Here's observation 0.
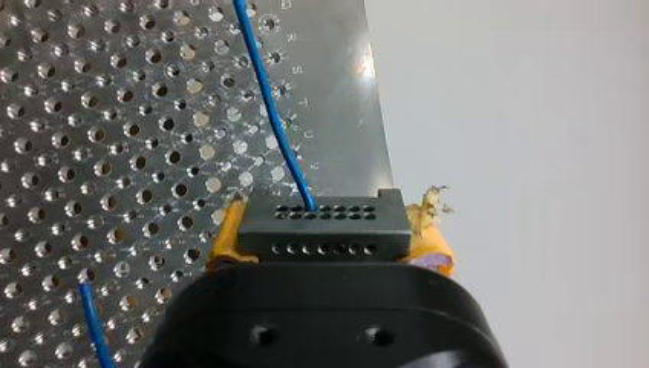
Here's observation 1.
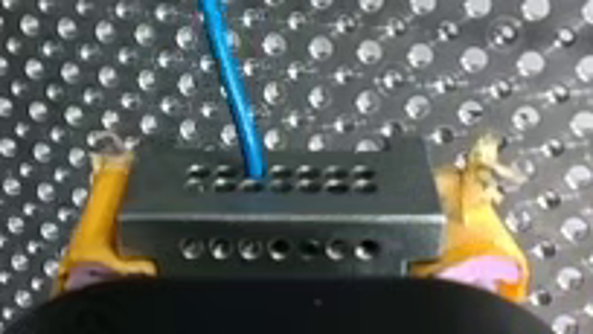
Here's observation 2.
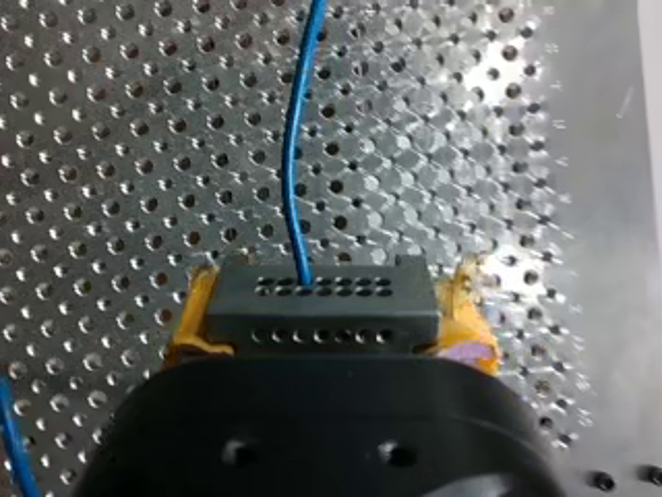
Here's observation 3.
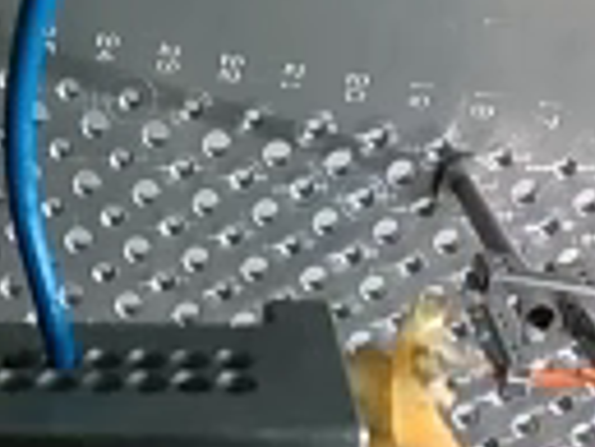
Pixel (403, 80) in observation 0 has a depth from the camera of 0.30 m.
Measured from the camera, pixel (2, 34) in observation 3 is 0.43 m away.
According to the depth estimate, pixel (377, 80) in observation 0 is 0.30 m from the camera.
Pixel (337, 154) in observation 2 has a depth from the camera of 0.33 m.
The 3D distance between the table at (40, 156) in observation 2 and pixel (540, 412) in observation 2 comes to 0.30 m.
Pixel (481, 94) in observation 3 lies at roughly 0.45 m from the camera.
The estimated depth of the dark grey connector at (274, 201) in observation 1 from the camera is 0.12 m.
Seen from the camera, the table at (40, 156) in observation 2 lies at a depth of 0.33 m.
